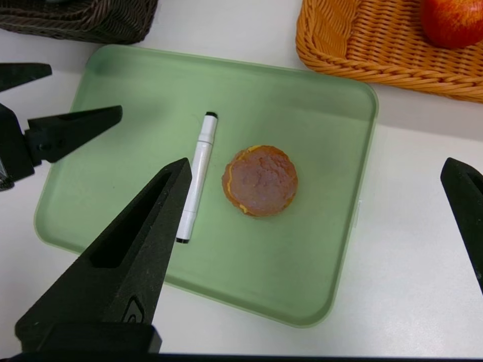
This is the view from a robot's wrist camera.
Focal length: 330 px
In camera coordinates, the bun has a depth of 31.1 cm.
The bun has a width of 7.2 cm.
